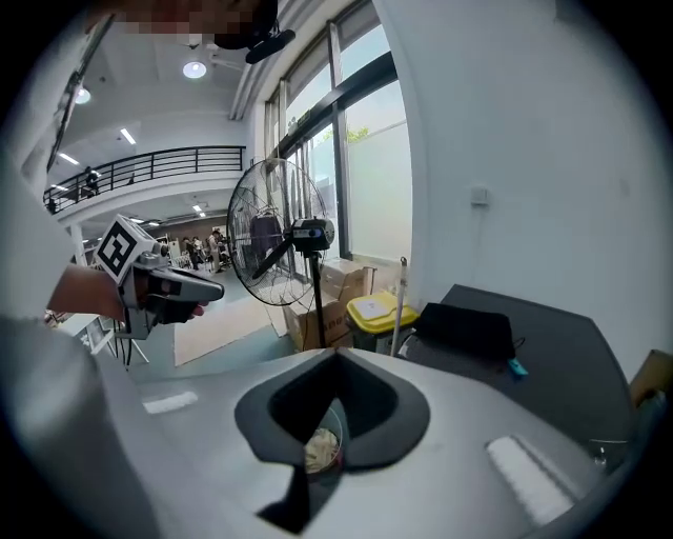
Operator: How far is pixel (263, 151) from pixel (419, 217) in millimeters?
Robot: 3646 mm
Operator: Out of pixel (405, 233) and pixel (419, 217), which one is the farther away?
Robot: Pixel (405, 233)
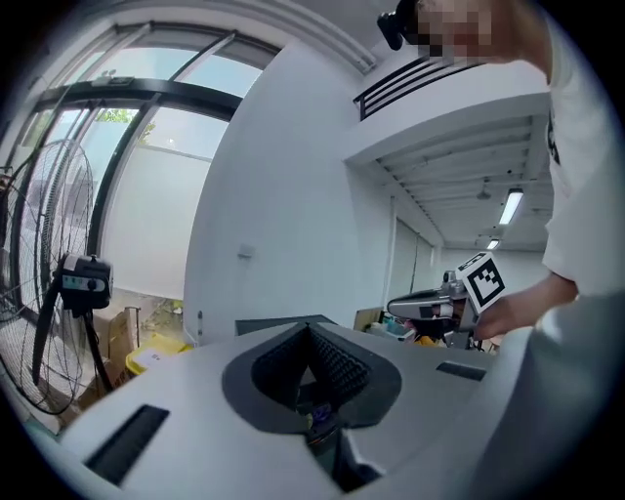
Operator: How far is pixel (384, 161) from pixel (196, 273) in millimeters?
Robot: 2212 mm
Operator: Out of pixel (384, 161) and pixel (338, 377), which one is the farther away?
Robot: Pixel (384, 161)
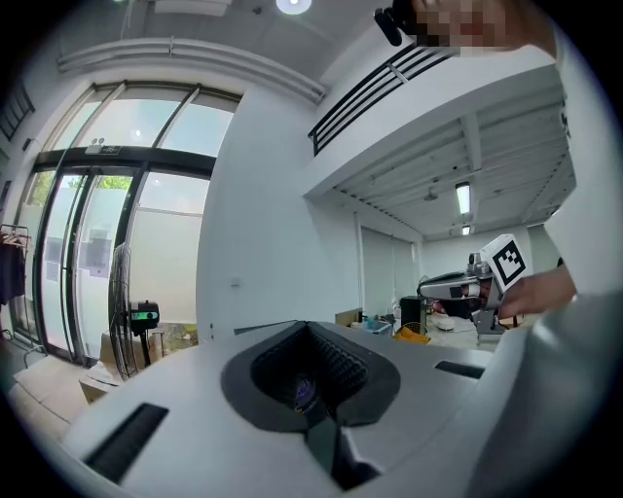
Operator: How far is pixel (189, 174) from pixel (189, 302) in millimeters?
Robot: 1413 mm
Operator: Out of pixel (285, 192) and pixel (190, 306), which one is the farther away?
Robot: Pixel (285, 192)
